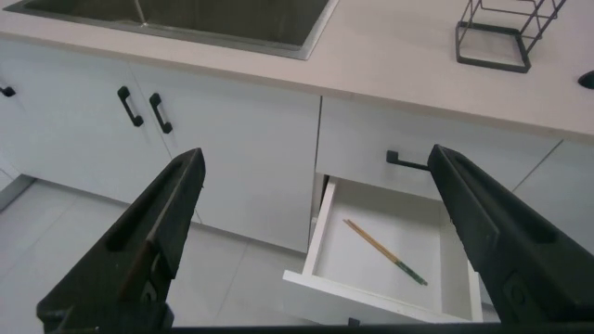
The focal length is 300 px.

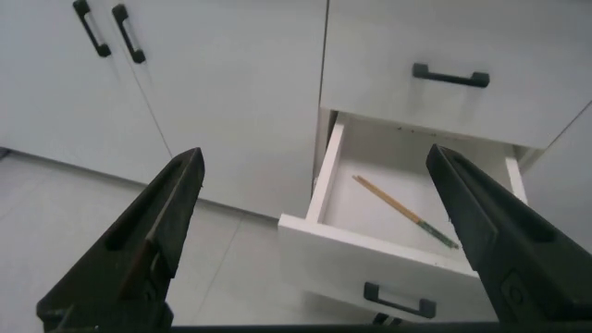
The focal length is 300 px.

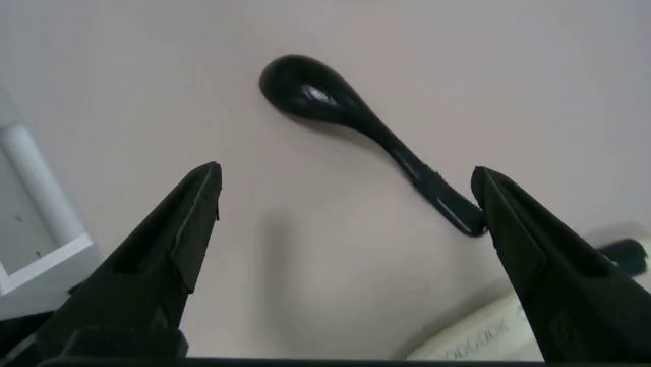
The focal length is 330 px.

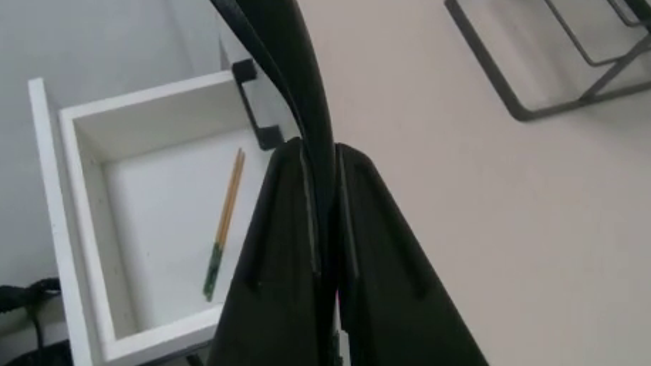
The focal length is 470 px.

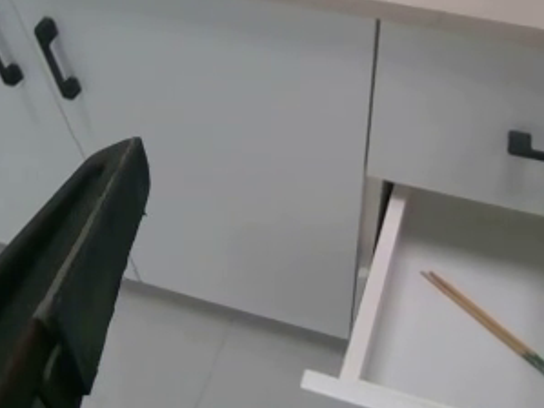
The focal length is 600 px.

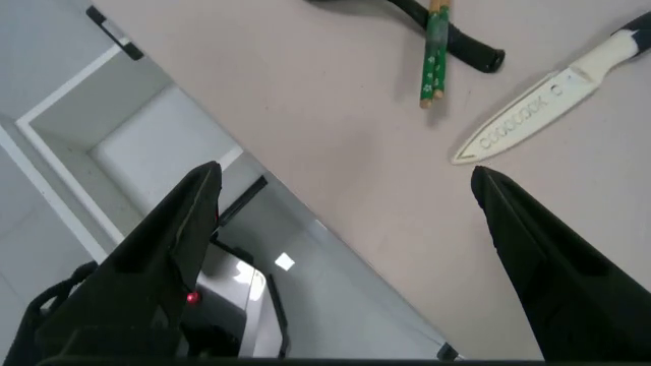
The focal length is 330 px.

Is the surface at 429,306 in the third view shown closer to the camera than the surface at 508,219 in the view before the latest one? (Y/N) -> Y.
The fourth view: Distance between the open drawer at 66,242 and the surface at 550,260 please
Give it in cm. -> 45
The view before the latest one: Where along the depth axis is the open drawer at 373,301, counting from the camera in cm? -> 64
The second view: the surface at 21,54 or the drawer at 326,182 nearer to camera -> drawer at 326,182
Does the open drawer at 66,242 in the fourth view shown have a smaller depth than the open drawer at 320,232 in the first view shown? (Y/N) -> Y.
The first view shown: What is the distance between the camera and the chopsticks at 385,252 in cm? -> 73
